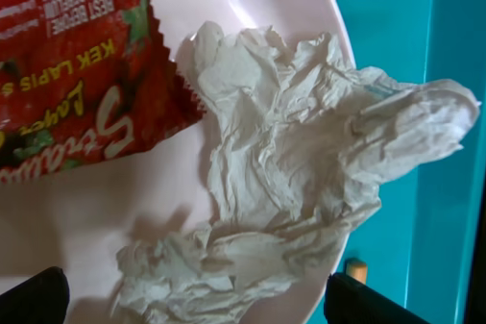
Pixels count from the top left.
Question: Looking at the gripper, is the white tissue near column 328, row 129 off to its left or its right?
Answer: right

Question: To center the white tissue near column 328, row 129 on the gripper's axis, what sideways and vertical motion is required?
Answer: 37 mm to the right and 46 mm up

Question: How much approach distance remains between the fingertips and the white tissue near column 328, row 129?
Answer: roughly 11 mm

